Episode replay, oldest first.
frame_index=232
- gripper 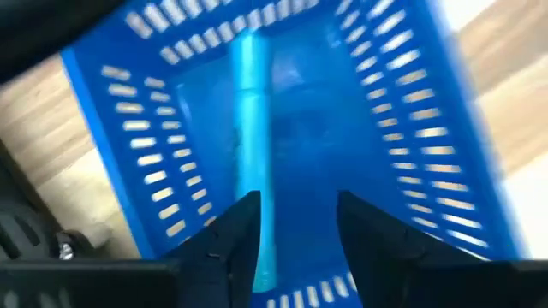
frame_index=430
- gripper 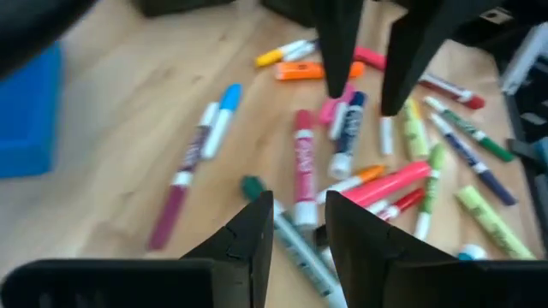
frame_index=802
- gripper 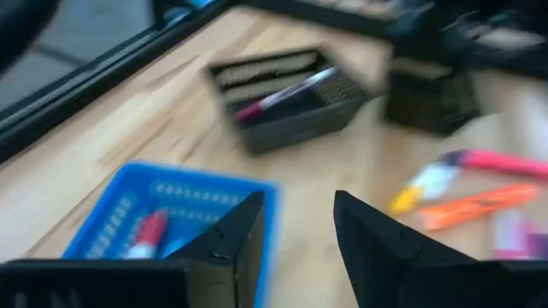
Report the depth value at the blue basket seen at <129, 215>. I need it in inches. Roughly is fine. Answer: Around 8 in.
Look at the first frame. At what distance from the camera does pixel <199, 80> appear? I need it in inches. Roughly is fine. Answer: Around 6 in.
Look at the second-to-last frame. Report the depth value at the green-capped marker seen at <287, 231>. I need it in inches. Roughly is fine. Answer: Around 8 in.
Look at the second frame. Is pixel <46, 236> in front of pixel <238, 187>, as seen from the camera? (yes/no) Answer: Yes.
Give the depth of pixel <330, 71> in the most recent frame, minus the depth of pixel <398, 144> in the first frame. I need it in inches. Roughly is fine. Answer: 8 in.
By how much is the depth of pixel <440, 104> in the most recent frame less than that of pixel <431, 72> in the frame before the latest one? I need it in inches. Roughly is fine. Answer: 5 in.
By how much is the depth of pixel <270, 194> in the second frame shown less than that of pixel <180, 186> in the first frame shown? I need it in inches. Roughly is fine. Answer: 1 in.
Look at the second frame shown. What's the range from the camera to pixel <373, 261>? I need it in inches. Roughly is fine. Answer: Around 3 in.
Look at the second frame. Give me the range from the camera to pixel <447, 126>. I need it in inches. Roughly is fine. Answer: Around 14 in.
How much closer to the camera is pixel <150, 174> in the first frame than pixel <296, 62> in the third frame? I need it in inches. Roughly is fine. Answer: 9 in.
